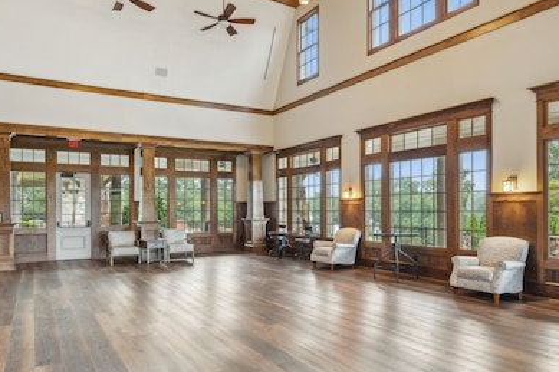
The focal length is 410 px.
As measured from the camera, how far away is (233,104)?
37.9 feet

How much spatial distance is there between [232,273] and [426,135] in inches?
176

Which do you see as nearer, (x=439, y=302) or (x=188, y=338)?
(x=188, y=338)

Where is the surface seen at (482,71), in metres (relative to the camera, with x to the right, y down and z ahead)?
(3.17, -1.78, 6.44)

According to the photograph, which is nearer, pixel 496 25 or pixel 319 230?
pixel 496 25

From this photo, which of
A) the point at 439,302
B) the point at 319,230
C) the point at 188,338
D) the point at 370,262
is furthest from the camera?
the point at 319,230

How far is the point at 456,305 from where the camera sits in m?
5.19

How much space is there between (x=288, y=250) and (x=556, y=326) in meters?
7.38

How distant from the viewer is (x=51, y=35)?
8853mm

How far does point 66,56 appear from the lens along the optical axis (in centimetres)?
922

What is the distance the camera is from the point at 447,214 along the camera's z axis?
689cm

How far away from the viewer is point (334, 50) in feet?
32.0

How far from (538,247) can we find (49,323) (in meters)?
6.28

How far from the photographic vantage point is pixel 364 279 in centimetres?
719

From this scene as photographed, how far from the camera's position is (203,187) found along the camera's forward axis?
12.2m

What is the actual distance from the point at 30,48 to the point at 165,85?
9.61 feet

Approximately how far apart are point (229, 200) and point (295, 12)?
18.5 feet

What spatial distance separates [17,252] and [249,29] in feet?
25.8

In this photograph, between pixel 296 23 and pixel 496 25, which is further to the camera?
pixel 296 23

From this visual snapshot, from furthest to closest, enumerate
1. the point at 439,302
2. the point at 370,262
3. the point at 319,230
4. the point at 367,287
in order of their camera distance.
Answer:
the point at 319,230
the point at 370,262
the point at 367,287
the point at 439,302

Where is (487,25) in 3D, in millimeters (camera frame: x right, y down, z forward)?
(3194, -2450, 6346)

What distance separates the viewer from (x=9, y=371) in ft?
10.2

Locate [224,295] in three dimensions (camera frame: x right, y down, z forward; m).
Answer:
(-0.80, 1.61, 5.85)
